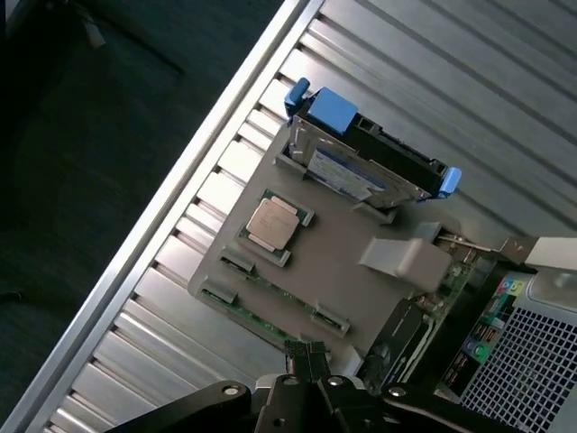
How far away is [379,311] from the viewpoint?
366mm

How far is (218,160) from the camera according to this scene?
380 millimetres

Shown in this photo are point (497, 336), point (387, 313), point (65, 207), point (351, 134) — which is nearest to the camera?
point (351, 134)

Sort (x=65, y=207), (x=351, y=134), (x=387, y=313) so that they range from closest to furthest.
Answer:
(x=351, y=134) < (x=387, y=313) < (x=65, y=207)

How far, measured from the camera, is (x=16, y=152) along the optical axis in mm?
1260

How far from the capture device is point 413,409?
92 mm

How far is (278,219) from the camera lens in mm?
354

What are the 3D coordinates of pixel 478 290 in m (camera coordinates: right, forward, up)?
(0.196, 0.363, -0.072)

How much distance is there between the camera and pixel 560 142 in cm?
38.3

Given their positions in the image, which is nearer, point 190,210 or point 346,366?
point 346,366

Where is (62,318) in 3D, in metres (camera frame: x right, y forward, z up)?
(-0.778, 1.214, -0.339)

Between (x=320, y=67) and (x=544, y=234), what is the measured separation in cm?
30.2

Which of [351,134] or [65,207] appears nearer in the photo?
[351,134]

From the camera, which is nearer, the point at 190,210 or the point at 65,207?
the point at 190,210

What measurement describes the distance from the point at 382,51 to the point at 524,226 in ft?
0.799

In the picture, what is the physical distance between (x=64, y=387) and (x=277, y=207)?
29.2 centimetres

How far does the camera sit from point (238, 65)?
1278 millimetres

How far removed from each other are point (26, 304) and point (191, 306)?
118.6 cm

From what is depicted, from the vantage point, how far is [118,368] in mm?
369

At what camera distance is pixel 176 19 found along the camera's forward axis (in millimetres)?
1289

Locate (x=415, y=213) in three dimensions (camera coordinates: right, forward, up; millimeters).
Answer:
(134, 373, 8)

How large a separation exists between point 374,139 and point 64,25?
1530 mm

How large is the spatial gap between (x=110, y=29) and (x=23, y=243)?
0.831m
